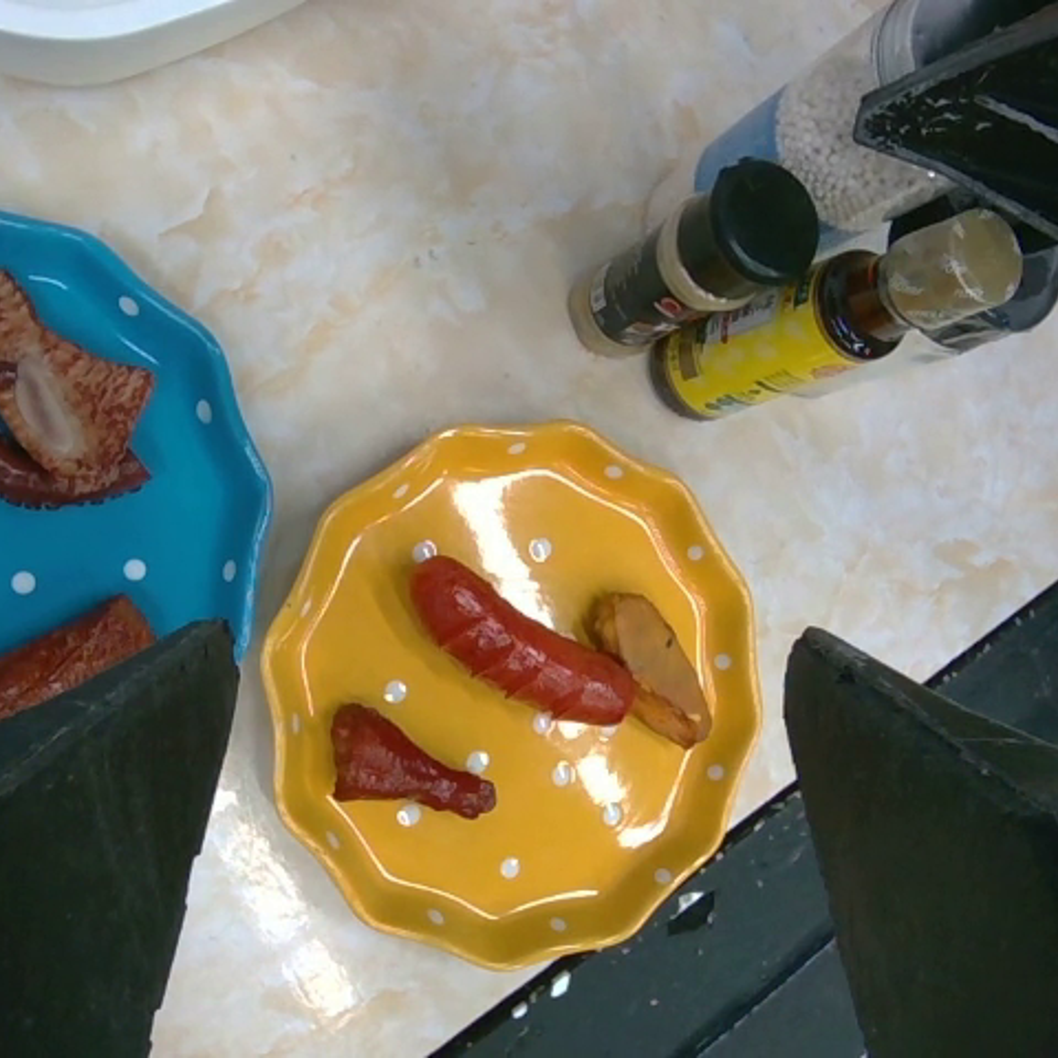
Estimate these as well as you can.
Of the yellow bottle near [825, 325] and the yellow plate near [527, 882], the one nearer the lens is the yellow bottle.
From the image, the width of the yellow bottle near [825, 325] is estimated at 3 cm.
